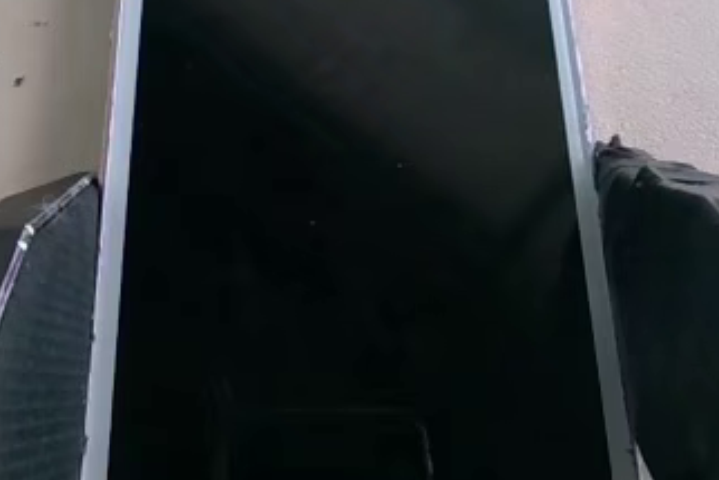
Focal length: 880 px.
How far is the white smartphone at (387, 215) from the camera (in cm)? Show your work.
Physical size ≈ 5.4 cm
Edge pixels: (101, 215), (597, 215)
Size in pixels = 597 - 101 = 496 px
Depth = focal length * physical size / size in pixels = 880 * 5.4 / 496 = 9.6 cm
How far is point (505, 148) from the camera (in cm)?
9.9
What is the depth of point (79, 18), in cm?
11.3
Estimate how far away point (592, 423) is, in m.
0.084
